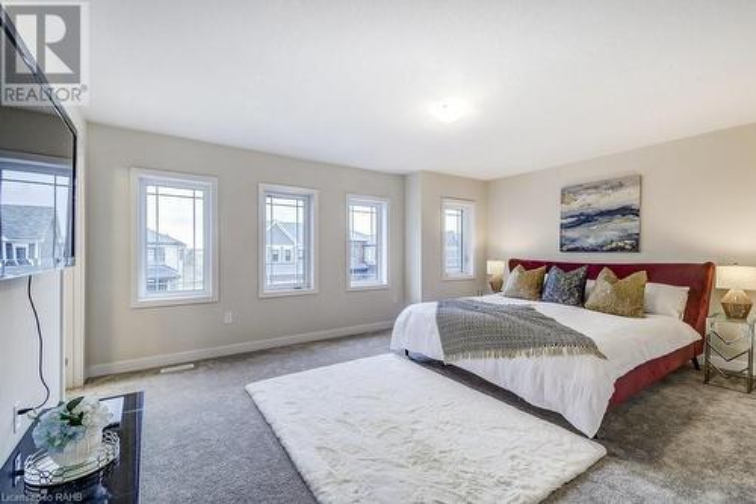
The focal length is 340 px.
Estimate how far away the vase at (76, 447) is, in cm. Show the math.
Endpoints: (51, 459), (103, 430)
True size: about 20.7 cm
Size in the image = sqrt((103 - 51)^2 + (459 - 430)^2) = 60 px
Distance from the camera = focal length * true size / size in the image = 340 * 20.7 / 60 = 117.3 cm
